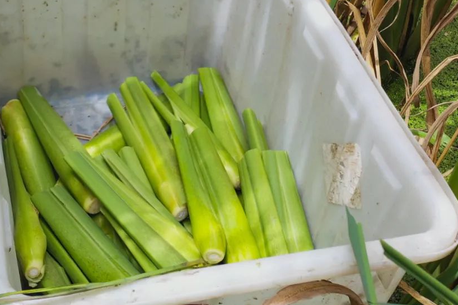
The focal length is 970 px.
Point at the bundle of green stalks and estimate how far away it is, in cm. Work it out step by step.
Position in the image: (147, 186)
Edge pixels: (12, 188), (295, 181)
Apparent span = √((295 - 12)² + (188 - 181)²) = 283 px
Actual span ≈ 39.7 cm
Distance = focal length · actual span / apparent span = 970 · 39.7 / 283 = 136.1 cm
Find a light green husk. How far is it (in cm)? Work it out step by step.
Position in the image: (24, 223)
Edge pixels: (8, 139), (35, 285)
Apparent span = √((35 - 8)² + (285 - 139)²) = 148 px
Actual span ≈ 19.5 cm
Distance = focal length · actual span / apparent span = 970 · 19.5 / 148 = 127.8 cm
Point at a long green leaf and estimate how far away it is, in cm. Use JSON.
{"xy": [69, 288], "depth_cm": 102.3}
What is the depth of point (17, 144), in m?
1.41
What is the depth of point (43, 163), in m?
1.40
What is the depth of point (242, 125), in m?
1.52
